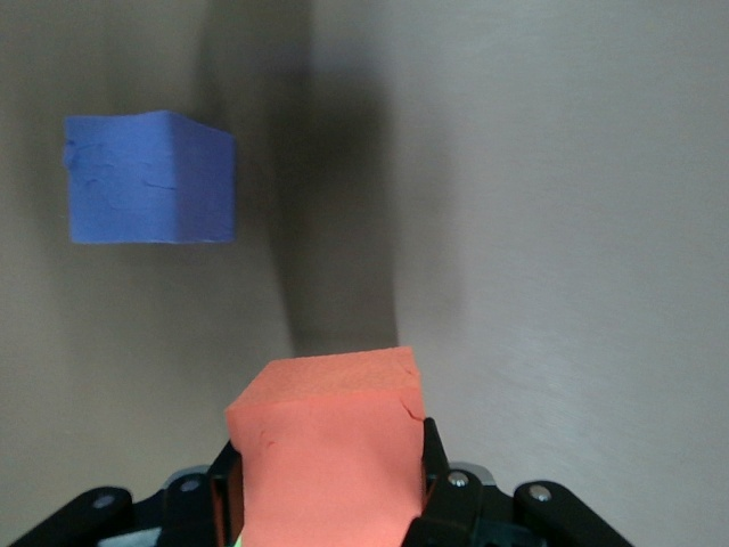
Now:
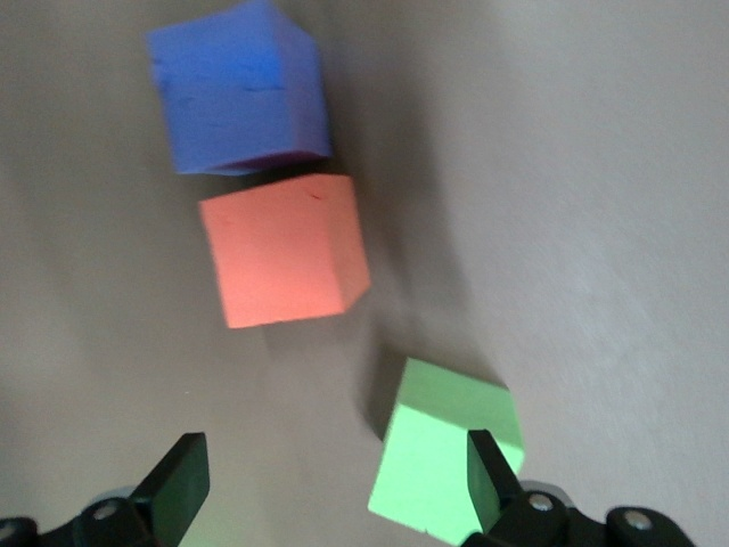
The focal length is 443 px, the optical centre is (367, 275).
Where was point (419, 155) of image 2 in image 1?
[308, 255]
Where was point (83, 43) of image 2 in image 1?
[30, 94]
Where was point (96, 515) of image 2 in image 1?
on the gripper
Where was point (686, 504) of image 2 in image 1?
out of view
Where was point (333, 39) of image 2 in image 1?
[250, 139]
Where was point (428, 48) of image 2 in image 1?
[329, 165]
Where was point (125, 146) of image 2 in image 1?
[51, 192]
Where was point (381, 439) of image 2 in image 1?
hidden
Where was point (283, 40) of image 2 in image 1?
[186, 145]
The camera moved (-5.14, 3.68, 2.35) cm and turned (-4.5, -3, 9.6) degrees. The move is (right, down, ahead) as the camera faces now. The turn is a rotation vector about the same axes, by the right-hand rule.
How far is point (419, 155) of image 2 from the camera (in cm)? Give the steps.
Match in image 1: (308, 255)
Lens distortion: small
Corrected for the turn = (308, 255) rotated by (4.5, 3, -9.6) degrees = (326, 229)
Disparity in x = 326 − 419 = -93 px
Pixels from centre = 326 − 367 = -41 px
Depth = (focal length × move right − pixels from centre × move ahead) ÷ disparity = (443 × (-5.14) − (-41) × 2.35) ÷ (-93) = (-2277.02 − (-96.35)) ÷ (-93) = -2180.67 ÷ (-93) = 23.4 cm
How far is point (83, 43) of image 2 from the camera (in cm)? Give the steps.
Match in image 1: (30, 94)
Lens distortion: small
Corrected for the turn = (30, 94) rotated by (4.5, 3, -9.6) degrees = (28, 118)
Disparity in y = 118 − 43 = 75 px
Pixels from centre = 118 − 275 = -157 px
Depth = (focal length × move down − pixels from centre × move ahead) ÷ disparity = (443 × 3.68 − (-157) × 2.35) ÷ 75 = (1630.24 − (-368.95)) ÷ 75 = 1999.19 ÷ 75 = 26.7 cm
